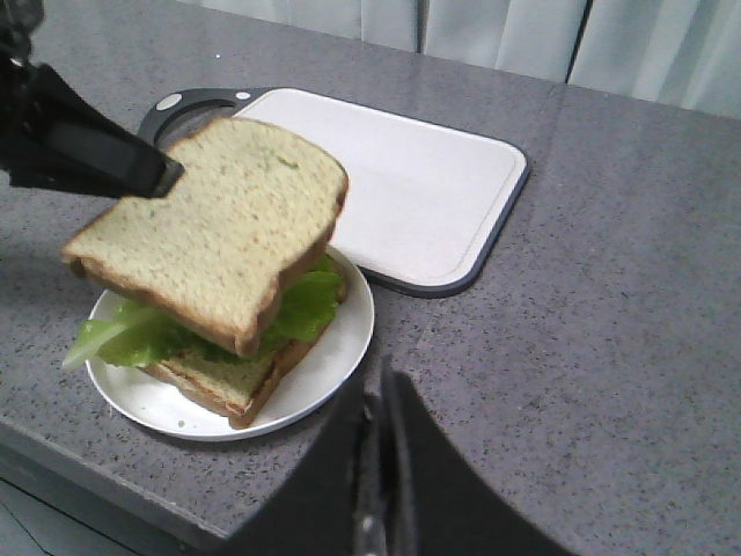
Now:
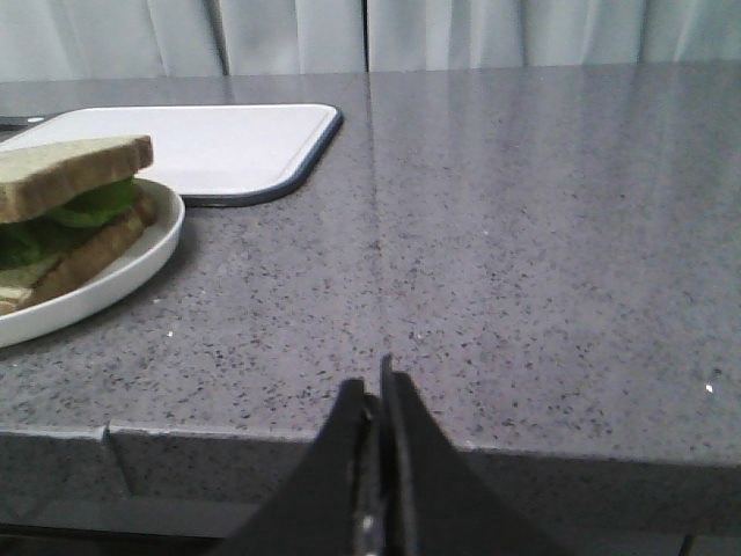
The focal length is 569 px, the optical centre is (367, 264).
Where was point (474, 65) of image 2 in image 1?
[686, 105]
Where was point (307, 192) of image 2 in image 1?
[481, 292]
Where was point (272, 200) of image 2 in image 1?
[449, 296]
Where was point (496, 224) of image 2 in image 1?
[660, 409]
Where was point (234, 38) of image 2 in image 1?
[437, 18]
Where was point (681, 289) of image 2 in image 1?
out of view
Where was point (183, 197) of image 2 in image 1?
[369, 276]
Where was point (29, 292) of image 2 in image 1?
[251, 402]
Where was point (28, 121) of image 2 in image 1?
[236, 96]
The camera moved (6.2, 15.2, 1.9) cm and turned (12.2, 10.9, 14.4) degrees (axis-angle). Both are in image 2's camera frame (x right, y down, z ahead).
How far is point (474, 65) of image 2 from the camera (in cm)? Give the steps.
Same point in image 1: (686, 105)
Lens distortion: small
Without the rotation = (686, 105) rotated by (-12.2, -10.9, -14.4) degrees = (518, 184)
Parallax in y = 184 − 65 = 119 px
Pixels from centre = 184 − 264 = -80 px
Depth = (focal length × move down − pixels from centre × move ahead) ÷ parallax = (569 × 15.2 − (-80) × 1.9) ÷ 119 = (8648.8 − (-152)) ÷ 119 = 8800.8 ÷ 119 = 74.0 cm
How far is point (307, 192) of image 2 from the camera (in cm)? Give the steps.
Same point in image 1: (481, 292)
Lens distortion: small
Without the rotation = (481, 292) rotated by (-12.2, -10.9, -14.4) degrees = (392, 397)
Parallax in y = 397 − 192 = 205 px
Pixels from centre = 397 − 264 = 133 px
Depth = (focal length × move down − pixels from centre × move ahead) ÷ parallax = (569 × 15.2 − 133 × 1.9) ÷ 205 = (8648.8 − 252.7) ÷ 205 = 8396.1 ÷ 205 = 41.0 cm
